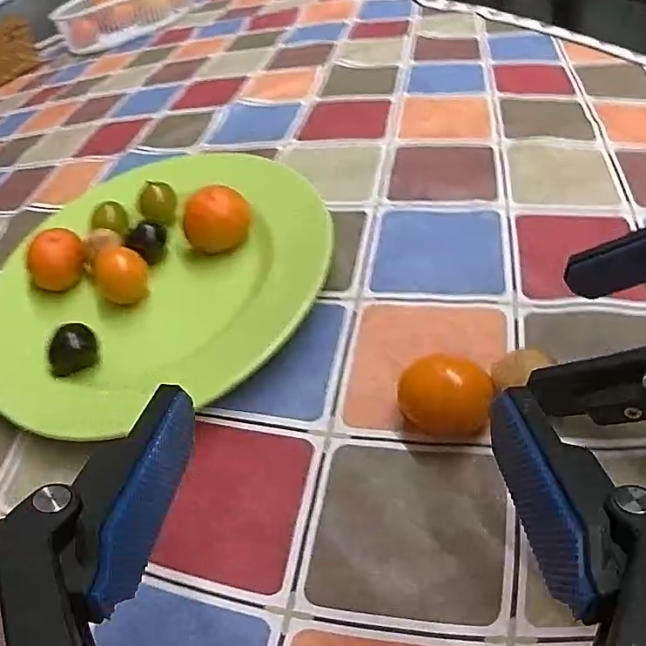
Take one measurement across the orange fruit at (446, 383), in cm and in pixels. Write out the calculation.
Physical span ≈ 3.0 cm
Opposite edges: (437, 433), (452, 356)
Span in the image = sqrt((452 - 437)^2 + (433 - 356)^2) = 78 px
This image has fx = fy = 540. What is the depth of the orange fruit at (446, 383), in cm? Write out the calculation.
Distance = focal length * physical span / span in the image = 540 * 3.0 / 78 = 20.8 cm
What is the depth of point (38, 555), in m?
0.061
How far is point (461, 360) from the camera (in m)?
0.201
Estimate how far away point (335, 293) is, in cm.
27.2
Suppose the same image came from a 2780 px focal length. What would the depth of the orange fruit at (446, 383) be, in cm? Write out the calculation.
Distance = focal length * physical span / span in the image = 2780 * 3.0 / 78 = 106.9 cm
